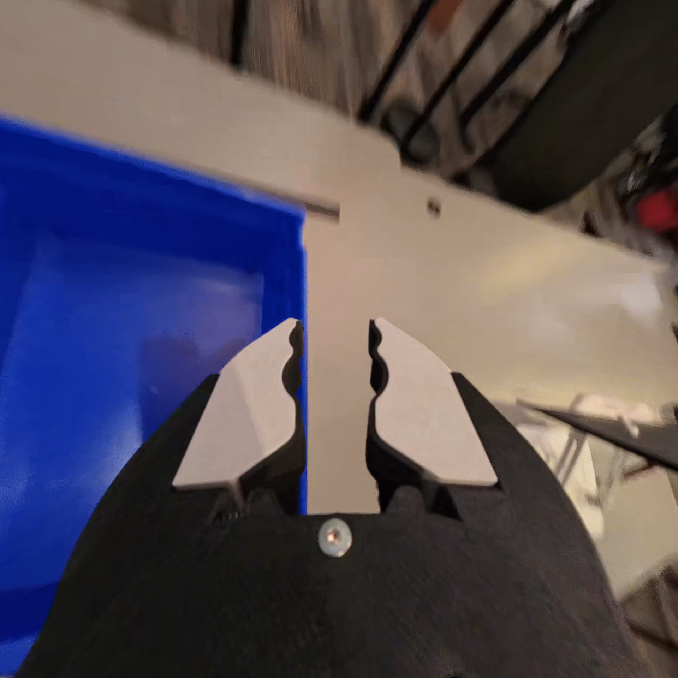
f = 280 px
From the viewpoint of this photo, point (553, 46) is 3153 mm away.
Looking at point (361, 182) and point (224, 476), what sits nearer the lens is point (224, 476).
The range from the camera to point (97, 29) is 299 mm.
